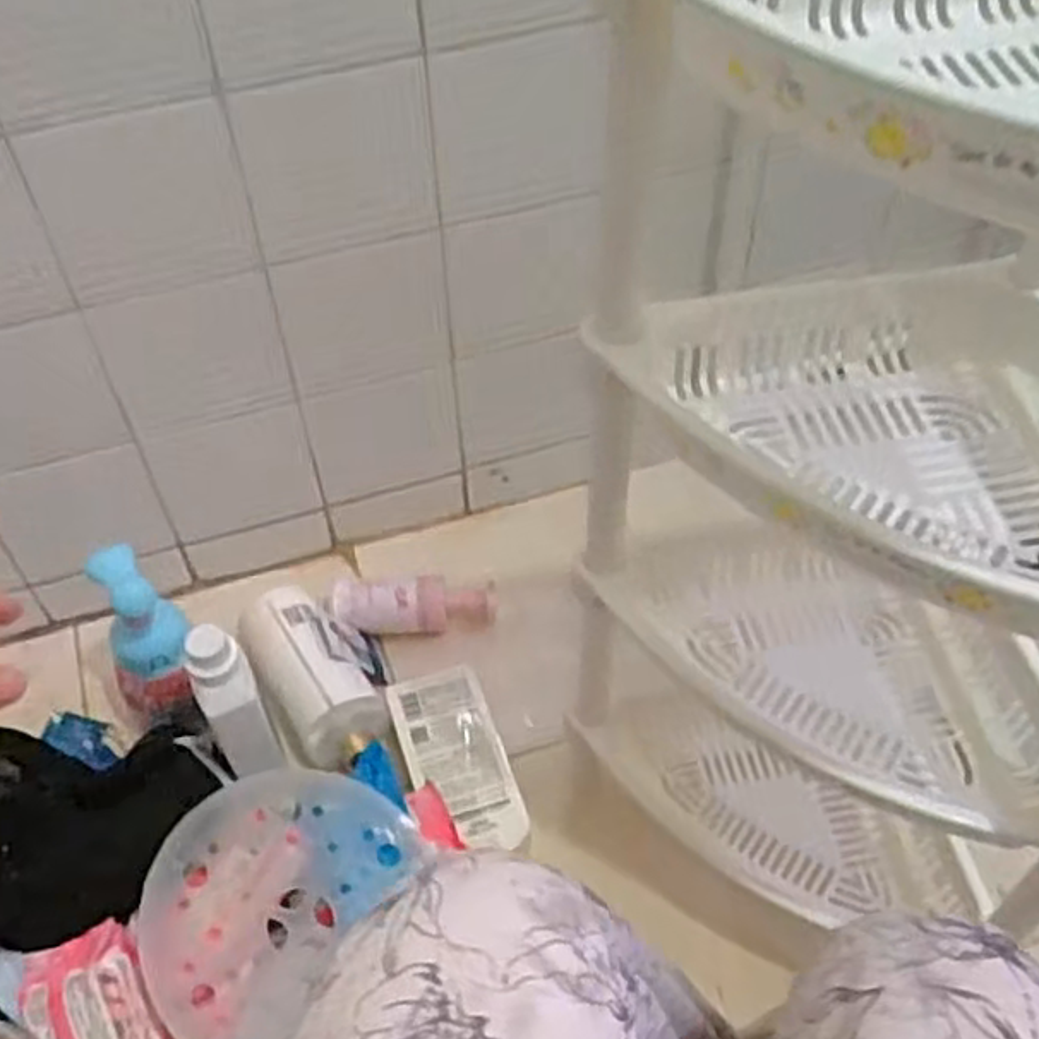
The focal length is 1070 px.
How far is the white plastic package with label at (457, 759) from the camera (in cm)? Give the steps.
Edge pixels: (425, 675), (488, 848)
Actual size ≈ 16.5 cm
Size in pixels = √((488 − 425)² + (848 − 675)²) = 184 px
Depth = focal length × actual size / size in pixels = 1070 × 16.5 / 184 = 96.0 cm
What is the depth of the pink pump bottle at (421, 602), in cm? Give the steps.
Edge pixels: (329, 608), (495, 604)
Actual size ≈ 16.8 cm
Size in pixels = √((495 − 329)² + (608 − 604)²) = 166 px
Depth = focal length × actual size / size in pixels = 1070 × 16.8 / 166 = 108.3 cm
